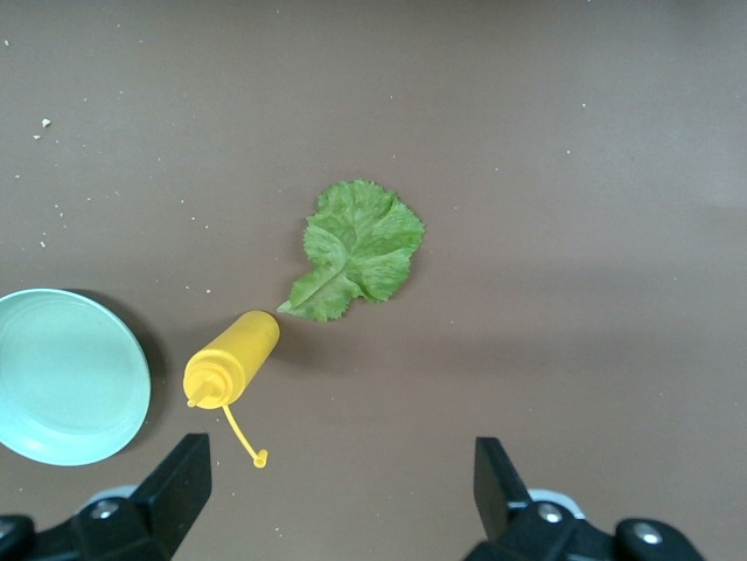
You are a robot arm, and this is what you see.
Query: If the wrist camera were rolled a half turn about its viewing axis before the shot, which side of the green lettuce leaf would the yellow squeeze bottle located at [218, 373] appear on, right or left?
Result: right
Query: Suppose the picture is rotated 180 degrees. Which side of the gripper would the yellow squeeze bottle located at [218, 373] then be on, right or left?
Result: right
